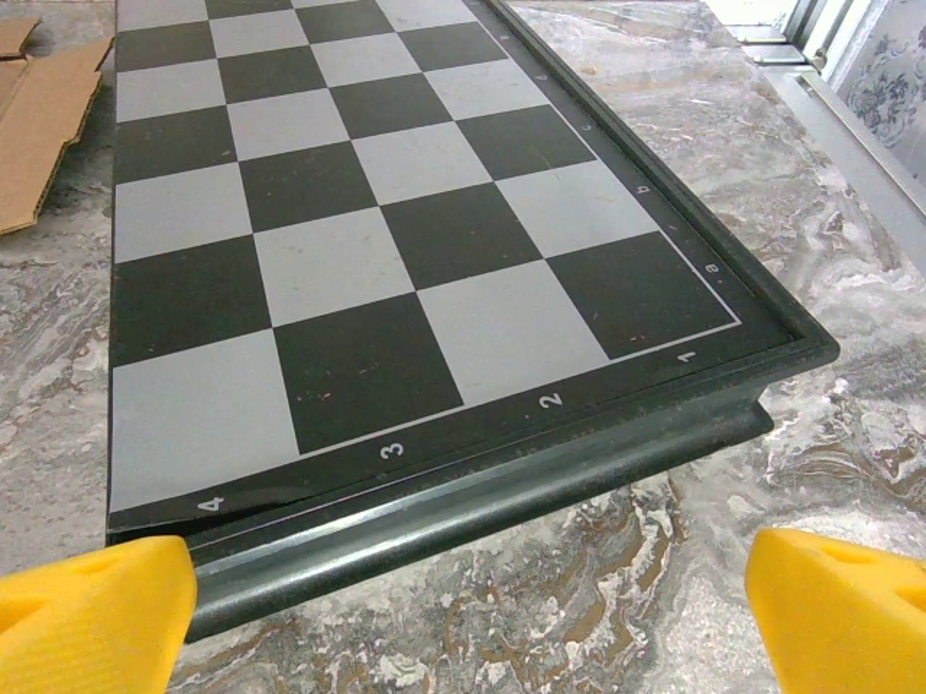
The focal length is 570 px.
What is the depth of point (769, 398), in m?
0.187
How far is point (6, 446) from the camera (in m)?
0.171
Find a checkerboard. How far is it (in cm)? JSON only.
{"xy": [394, 259], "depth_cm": 16.7}
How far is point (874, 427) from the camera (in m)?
0.181
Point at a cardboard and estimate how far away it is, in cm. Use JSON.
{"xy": [47, 93], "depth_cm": 28.0}
